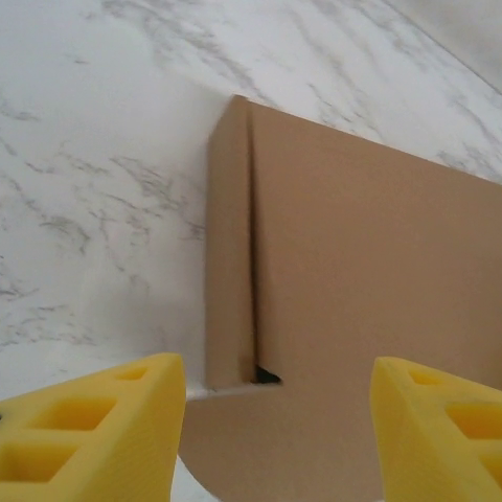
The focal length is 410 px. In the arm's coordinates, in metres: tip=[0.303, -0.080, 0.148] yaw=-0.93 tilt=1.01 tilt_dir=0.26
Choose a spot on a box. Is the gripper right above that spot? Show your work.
Box: pixel (382, 272)
Going straight down, the gripper lands at: (139, 396)
Error right in the image: about 0.109 m
Error up in the image: about 0.068 m
Image right, in the arm's axes = (cos(yaw), sin(yaw)) = (cos(-0.93), sin(-0.93)) = (0.598, -0.802)
Image up, in the arm's axes = (-sin(yaw), cos(yaw)) = (0.802, 0.598)
Move = error right * image right + error up * image up = 0.109 * (0.598, -0.802) + 0.068 * (0.802, 0.598) = (0.120, -0.047) m
Target = tip + move = (0.303, -0.080) + (0.120, -0.047) = (0.423, -0.127) m
Length of the move = sqrt(0.120^2 + (-0.047)^2) = 0.129 m
Lined up (within 0.02 m)? 0.129 >= 0.02, so no
